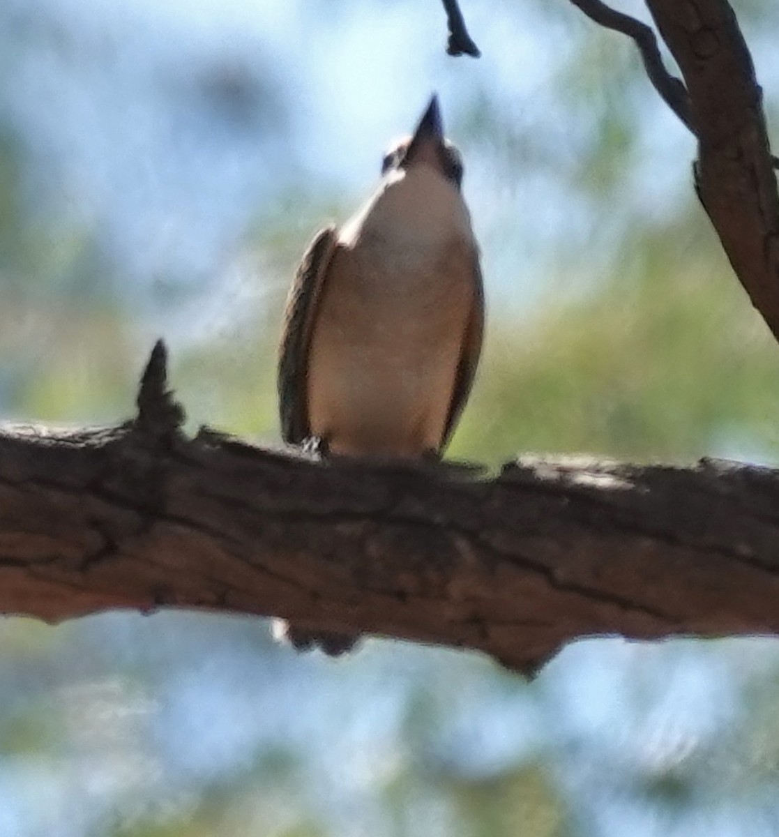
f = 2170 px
Question: How long do you think the dark twig seen at (157,397) is? Roughly is fine. Use a full sentence.
Answer: Measured along its longest side, the dark twig seen at (157,397) is about 3cm.

Question: Give your best guess for how wide the dark twig seen at (157,397) is. Roughly is fine. Use a full sentence.
Answer: The real-world width of the dark twig seen at (157,397) is close to 1cm.

Question: How far away from the viewer does the dark twig seen at (157,397) sit? Roughly is fine. Use a full sentence.
Answer: From the lens, the dark twig seen at (157,397) is about 70cm away.

